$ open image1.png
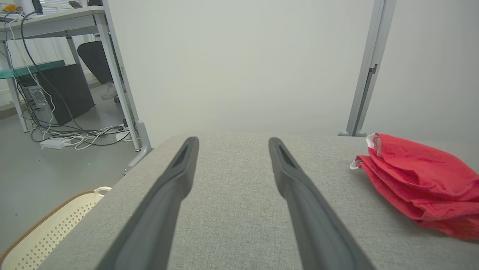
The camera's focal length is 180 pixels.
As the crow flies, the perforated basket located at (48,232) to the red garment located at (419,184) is 88.4 cm.
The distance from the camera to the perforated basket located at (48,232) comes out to 50.8 cm.
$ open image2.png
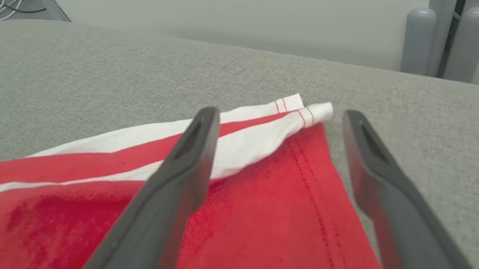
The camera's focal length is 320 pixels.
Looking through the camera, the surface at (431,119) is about 17.5 cm away.
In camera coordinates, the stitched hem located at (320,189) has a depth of 16.2 cm.
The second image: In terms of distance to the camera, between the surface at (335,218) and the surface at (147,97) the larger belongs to the surface at (147,97).
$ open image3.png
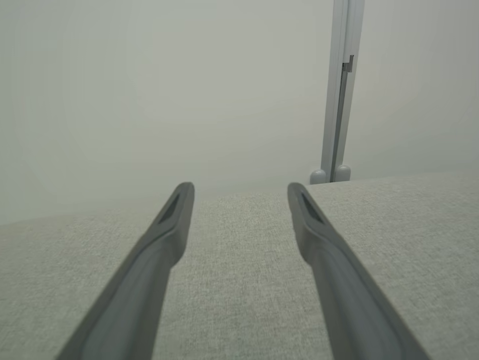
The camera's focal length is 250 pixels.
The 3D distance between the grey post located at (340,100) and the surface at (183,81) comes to 34.4 cm.
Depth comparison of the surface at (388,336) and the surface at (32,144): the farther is the surface at (32,144).
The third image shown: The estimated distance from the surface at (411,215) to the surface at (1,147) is 76.2 cm.
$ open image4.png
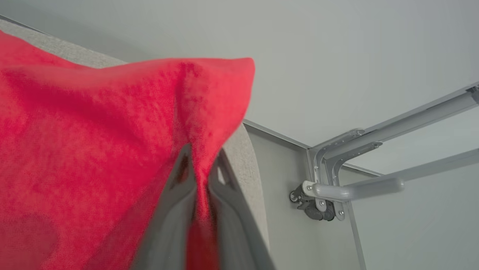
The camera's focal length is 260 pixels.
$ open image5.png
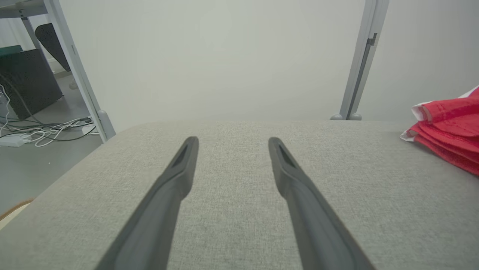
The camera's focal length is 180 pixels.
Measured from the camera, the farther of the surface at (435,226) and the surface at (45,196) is the surface at (45,196).
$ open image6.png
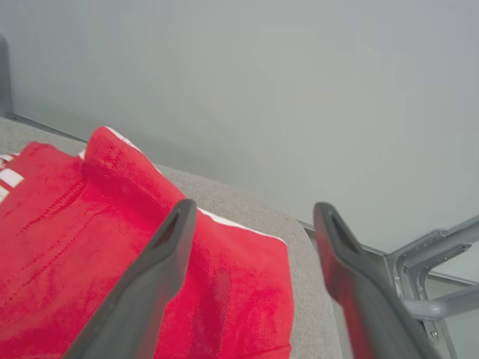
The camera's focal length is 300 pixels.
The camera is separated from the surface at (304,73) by 45.1 cm.
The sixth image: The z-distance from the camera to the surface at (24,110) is 50.7 cm.
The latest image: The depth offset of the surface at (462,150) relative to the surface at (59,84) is 9.5 cm.
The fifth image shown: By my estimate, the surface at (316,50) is 54.8 cm from the camera.
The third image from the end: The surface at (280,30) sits 49.3 cm from the camera.
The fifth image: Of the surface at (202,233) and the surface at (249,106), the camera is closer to the surface at (202,233).
